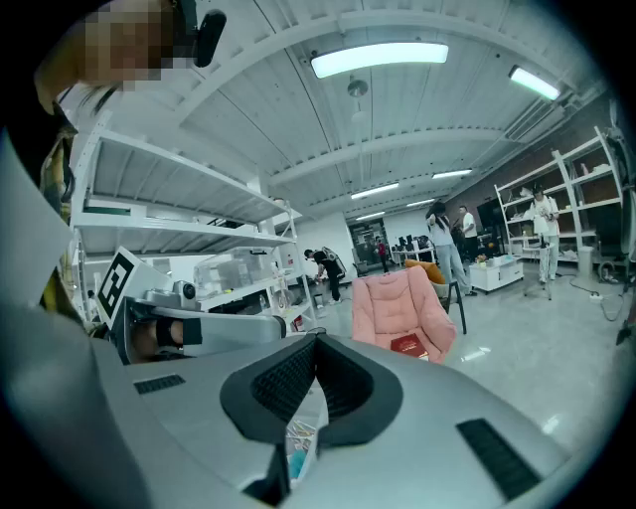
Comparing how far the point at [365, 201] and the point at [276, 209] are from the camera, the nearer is the point at [276, 209].
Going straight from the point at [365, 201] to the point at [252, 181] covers 3.8 metres.
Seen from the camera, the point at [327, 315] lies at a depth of 3.1 metres.
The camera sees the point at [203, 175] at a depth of 0.8 metres.
